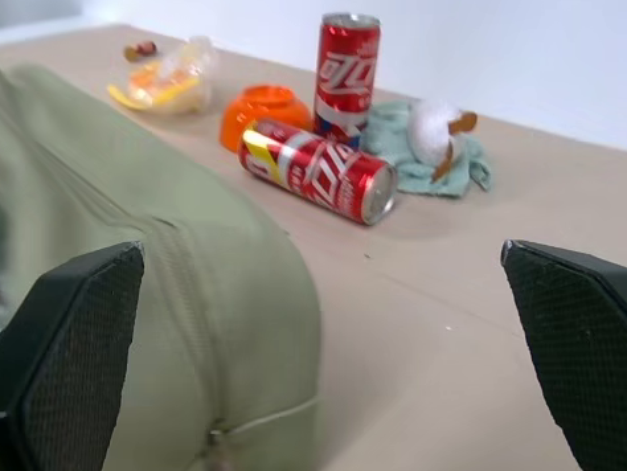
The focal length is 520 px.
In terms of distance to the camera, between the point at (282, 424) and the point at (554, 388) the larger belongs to the point at (282, 424).
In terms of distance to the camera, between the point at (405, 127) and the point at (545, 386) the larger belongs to the point at (405, 127).
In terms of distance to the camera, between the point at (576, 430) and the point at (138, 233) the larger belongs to the point at (138, 233).
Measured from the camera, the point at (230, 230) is sixteen centimetres away.
